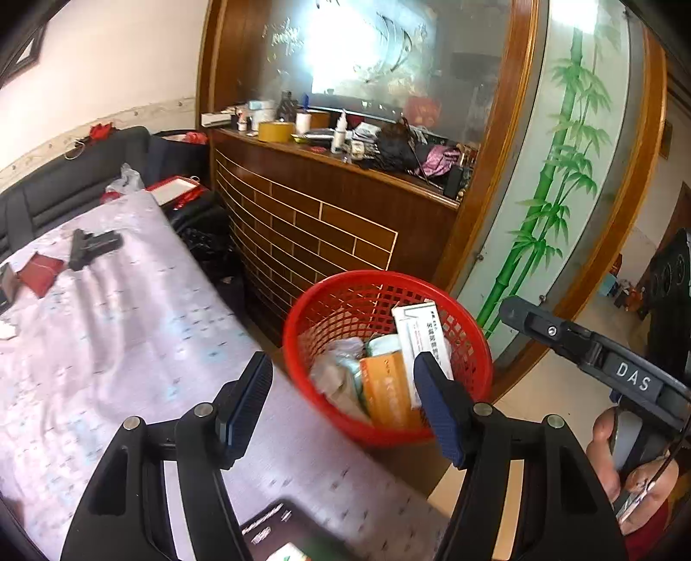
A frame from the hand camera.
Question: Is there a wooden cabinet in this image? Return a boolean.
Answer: true

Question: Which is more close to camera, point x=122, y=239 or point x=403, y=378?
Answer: Looks like point x=403, y=378.

